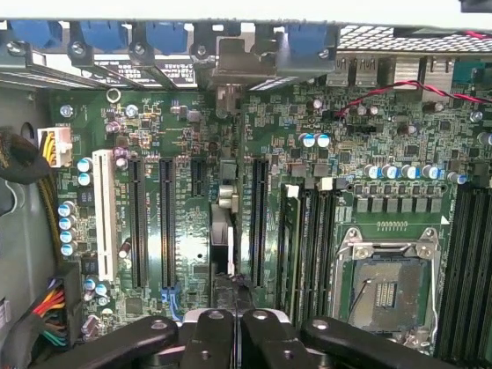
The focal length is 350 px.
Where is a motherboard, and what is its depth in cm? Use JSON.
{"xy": [305, 195], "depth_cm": 22.5}
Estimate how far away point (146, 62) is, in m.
0.116
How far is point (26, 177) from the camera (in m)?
0.173
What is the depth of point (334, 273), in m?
0.245
